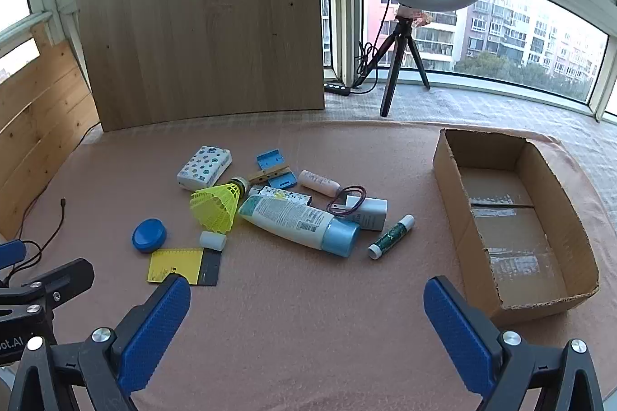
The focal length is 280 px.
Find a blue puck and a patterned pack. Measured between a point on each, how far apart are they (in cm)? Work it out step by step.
Blue puck: at (149, 235), depth ~ 31.6 cm
Patterned pack: at (204, 166), depth ~ 37.6 cm
Offset in the image plane ~ 10.9 cm
Depth offset = 37.6 - 31.6 = 6.0 cm
Straight-line distance = sqrt(offset in the image plane**2 + depth offset**2) = sqrt(10.9**2 + 6.0**2) = 12.4 cm
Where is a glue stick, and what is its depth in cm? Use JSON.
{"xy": [390, 237], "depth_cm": 29.3}
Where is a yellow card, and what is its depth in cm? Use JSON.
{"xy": [182, 267], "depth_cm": 29.8}
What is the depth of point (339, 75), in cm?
58.4
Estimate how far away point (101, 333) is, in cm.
6.1
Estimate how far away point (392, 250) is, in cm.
29.8
